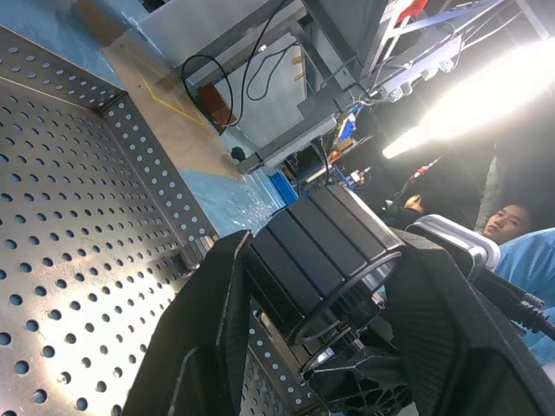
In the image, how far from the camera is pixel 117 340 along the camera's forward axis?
0.203 metres

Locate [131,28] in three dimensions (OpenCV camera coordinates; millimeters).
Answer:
(-332, -409, 753)

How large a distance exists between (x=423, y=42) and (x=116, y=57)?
2.504 ft

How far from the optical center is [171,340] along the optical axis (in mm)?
61

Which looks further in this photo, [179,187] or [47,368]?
[179,187]

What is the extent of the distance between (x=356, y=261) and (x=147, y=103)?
1.811ft

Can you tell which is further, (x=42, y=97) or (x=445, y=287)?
(x=42, y=97)

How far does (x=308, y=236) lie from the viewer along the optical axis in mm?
81

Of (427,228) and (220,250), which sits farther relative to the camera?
(427,228)

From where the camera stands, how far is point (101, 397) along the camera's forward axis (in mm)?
171

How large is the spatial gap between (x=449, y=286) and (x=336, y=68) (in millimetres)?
1034

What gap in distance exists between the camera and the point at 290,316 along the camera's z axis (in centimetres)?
7.5

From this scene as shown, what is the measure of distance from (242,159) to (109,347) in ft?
2.605

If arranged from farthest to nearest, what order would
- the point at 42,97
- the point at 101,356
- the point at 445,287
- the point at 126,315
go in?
the point at 42,97
the point at 126,315
the point at 101,356
the point at 445,287

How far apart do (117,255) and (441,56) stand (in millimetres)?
1021

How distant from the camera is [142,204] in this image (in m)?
0.329

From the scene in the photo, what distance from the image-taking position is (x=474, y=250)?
0.164 metres

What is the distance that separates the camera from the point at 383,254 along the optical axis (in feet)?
0.243

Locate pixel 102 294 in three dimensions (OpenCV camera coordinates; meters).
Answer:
(-0.112, 0.054, 0.214)

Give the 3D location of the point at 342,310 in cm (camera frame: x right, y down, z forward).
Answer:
(1.5, 2.4, 8.1)

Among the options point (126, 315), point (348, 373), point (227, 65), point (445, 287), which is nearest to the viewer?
point (445, 287)

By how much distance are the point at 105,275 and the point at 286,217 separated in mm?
188

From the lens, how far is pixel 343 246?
0.077 meters
